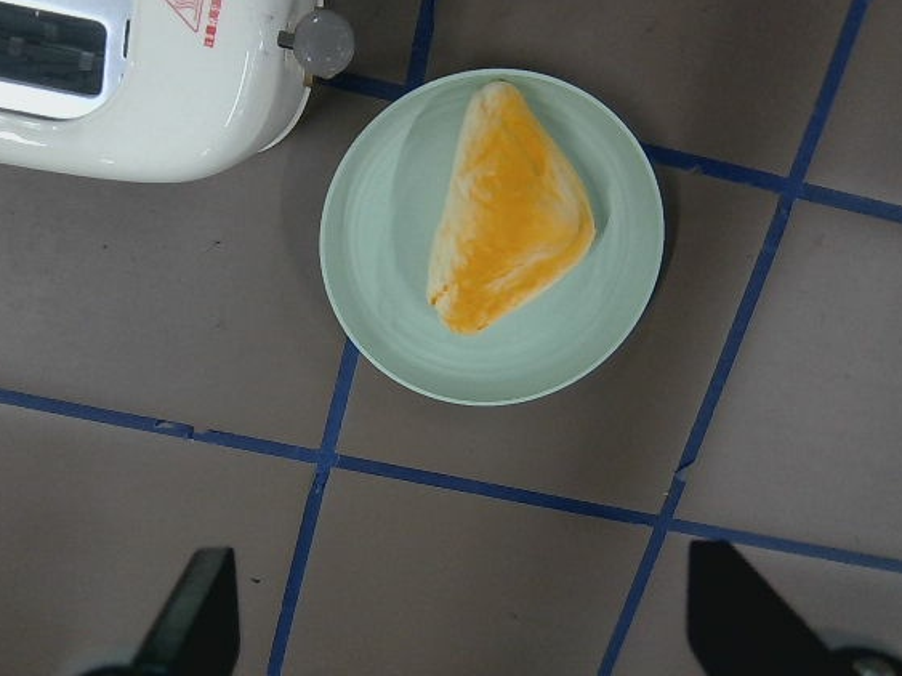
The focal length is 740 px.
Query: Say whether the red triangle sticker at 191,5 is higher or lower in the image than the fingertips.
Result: Higher
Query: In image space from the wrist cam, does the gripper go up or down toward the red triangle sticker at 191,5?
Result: up
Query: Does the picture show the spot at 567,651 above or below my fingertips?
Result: Below
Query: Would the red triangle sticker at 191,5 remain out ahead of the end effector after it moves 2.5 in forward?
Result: Yes
